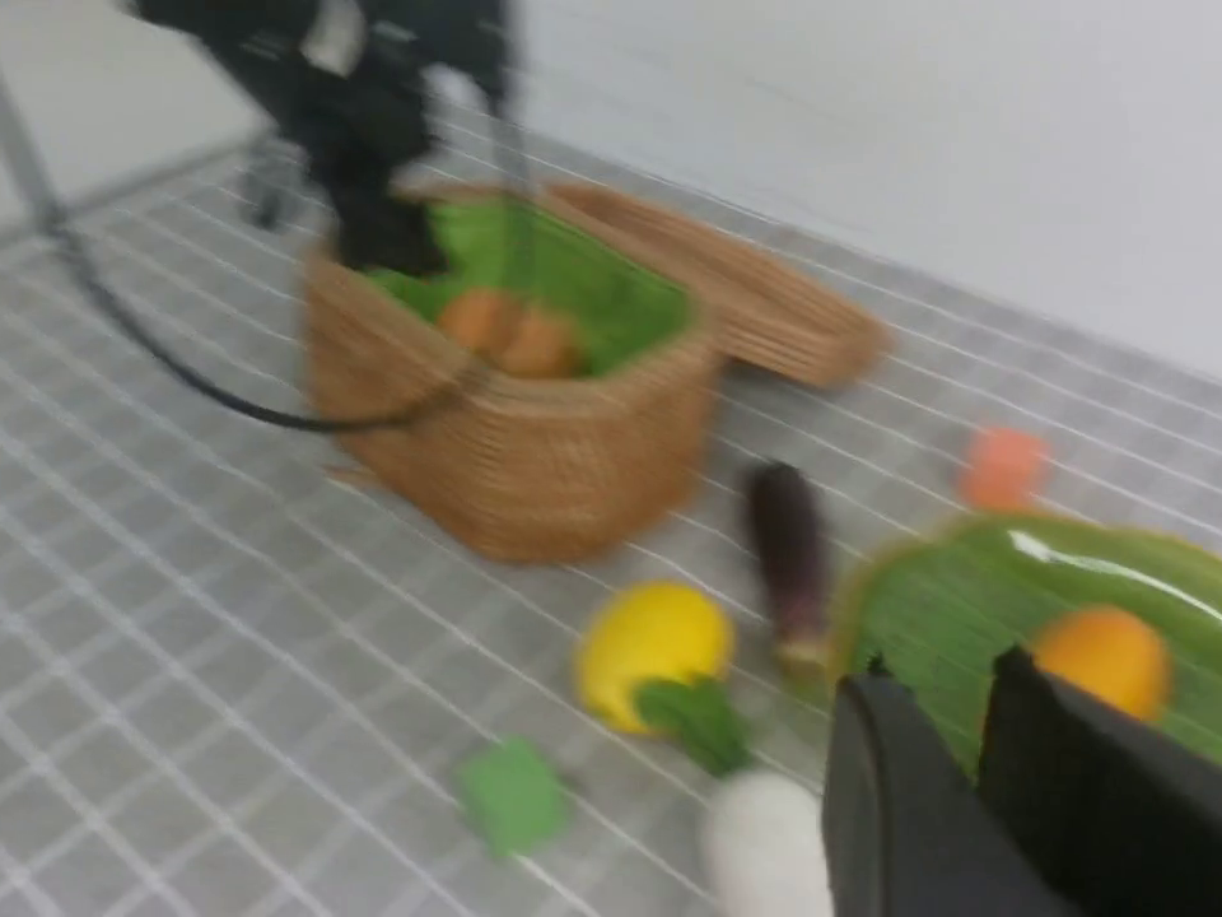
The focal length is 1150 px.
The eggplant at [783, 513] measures 1.4 in across.
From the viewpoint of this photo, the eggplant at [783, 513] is 25.5 in away.
